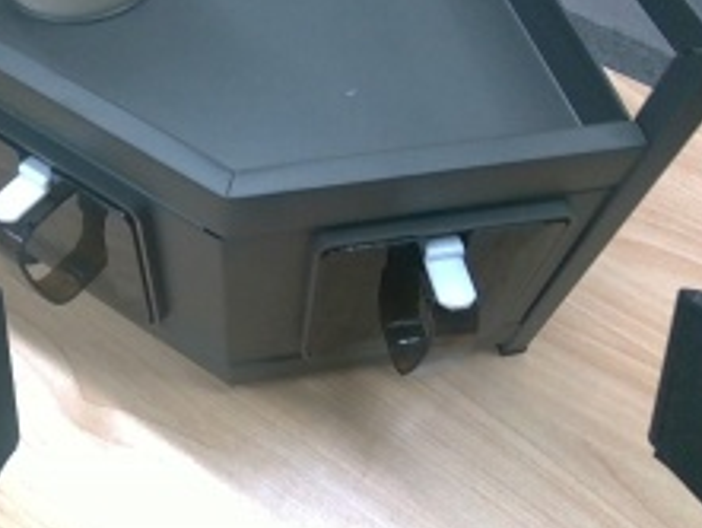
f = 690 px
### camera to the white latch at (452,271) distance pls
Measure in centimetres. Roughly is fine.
21 centimeters

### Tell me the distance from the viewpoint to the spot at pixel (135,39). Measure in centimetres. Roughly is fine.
23 centimeters

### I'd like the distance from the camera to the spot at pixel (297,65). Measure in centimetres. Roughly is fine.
23 centimeters

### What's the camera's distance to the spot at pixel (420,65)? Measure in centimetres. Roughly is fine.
24 centimeters

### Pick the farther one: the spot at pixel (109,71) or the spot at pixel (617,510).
the spot at pixel (617,510)

